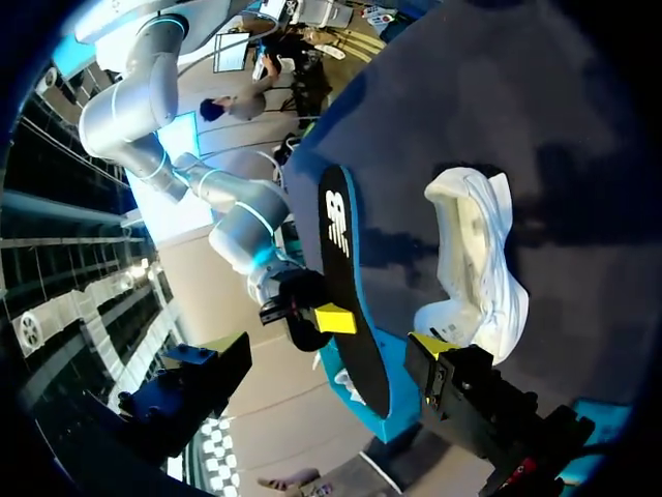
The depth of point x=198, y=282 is 199.8 centimeters.
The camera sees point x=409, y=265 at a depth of 43.1 centimeters.
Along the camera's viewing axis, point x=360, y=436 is 152.5 centimeters out.
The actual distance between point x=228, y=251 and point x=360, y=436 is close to 213.9 centimeters.
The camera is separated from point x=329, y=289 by 21.8 centimeters.
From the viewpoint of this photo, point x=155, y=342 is 444.3 centimeters away.
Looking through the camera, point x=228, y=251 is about 37.6 centimeters away.
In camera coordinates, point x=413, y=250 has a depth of 40.9 centimeters.
